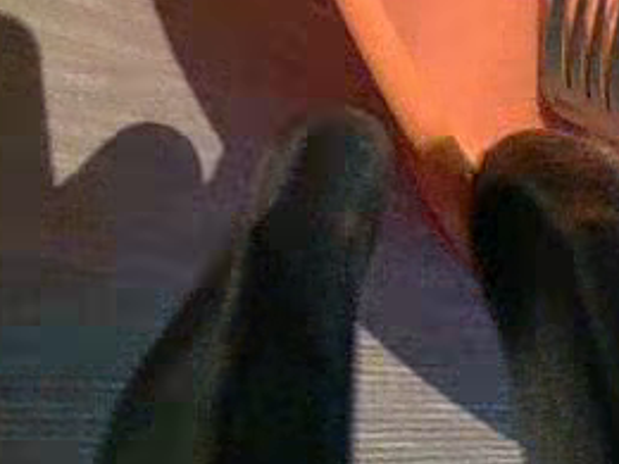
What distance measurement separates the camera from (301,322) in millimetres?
71

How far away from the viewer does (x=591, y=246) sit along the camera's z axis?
0.074 metres

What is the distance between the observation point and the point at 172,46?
0.537 ft

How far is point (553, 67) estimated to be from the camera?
0.201m

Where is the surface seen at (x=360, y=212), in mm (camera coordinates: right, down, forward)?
(5, -2, 88)

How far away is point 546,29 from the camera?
20.4 cm

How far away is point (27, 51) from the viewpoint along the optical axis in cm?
14.9

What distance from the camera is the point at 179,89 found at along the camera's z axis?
0.160m

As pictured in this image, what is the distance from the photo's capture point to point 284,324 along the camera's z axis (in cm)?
7.0

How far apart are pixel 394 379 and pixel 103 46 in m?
0.071

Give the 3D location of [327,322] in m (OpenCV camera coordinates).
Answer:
(0.001, 0.006, 0.072)

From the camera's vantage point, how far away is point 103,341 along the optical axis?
0.135 metres

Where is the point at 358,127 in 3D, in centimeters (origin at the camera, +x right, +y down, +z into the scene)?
(0.5, -1.1, 9.9)
